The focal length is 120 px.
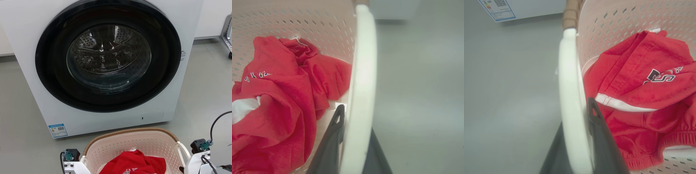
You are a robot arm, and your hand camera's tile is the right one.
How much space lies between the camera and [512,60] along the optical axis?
0.255 metres

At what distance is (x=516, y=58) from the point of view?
25.5cm

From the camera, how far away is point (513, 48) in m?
0.254

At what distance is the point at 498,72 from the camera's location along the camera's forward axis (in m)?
0.249

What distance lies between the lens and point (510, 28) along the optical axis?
0.260m

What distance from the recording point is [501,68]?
0.253 metres
